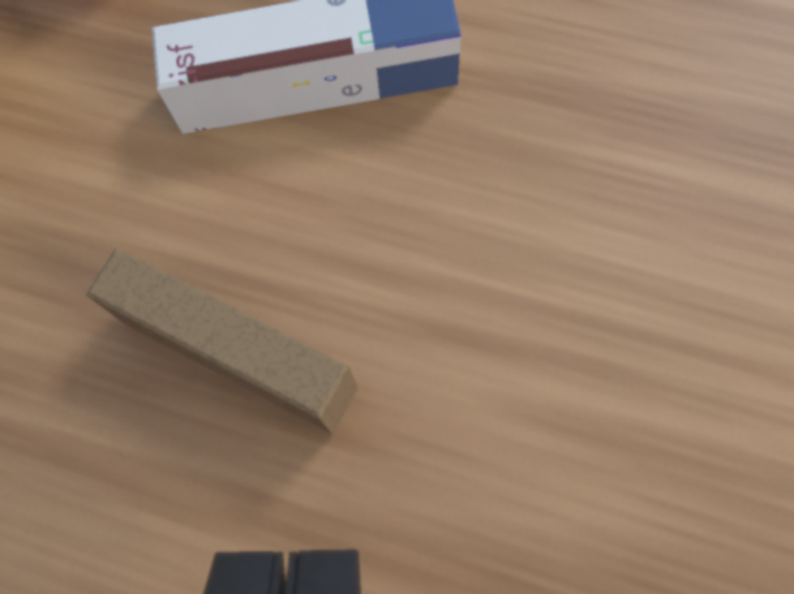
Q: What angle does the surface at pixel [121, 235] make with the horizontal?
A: Approx. 0°.
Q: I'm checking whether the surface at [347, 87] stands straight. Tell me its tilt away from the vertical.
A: Approx. 0°.
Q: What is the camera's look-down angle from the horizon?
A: Approx. 72°.
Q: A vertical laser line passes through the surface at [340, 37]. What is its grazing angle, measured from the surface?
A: Approx. 90°.
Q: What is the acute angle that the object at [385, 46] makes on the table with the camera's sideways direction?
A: Approx. 9°.
